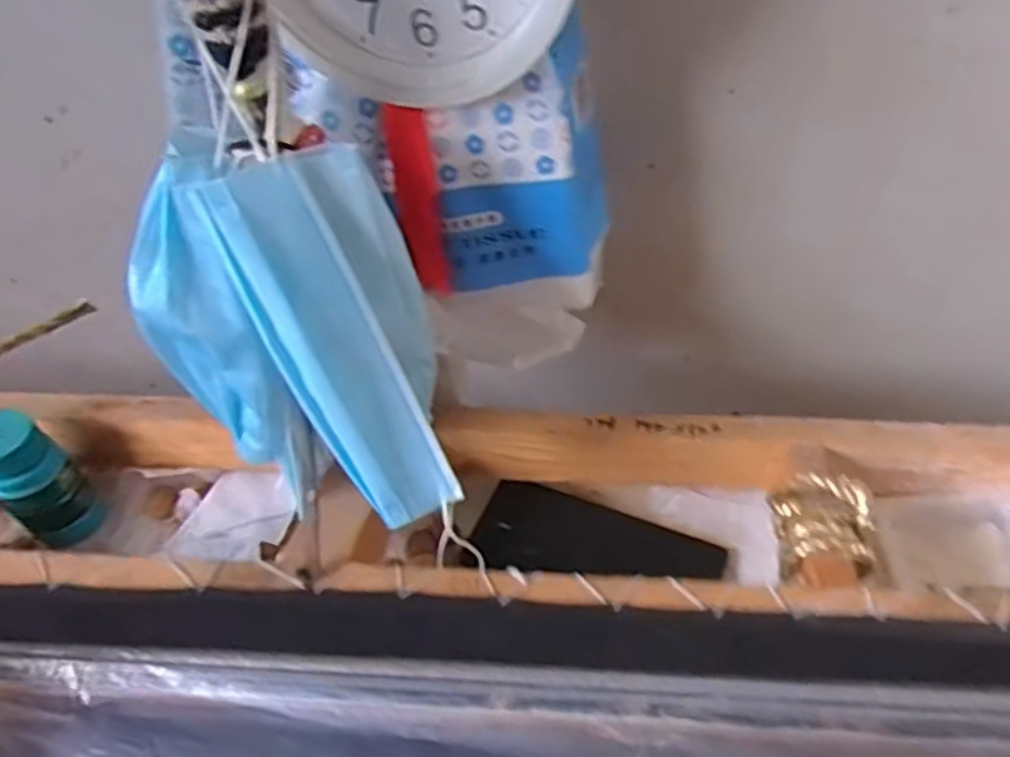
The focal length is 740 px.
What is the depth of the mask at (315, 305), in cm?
35.9
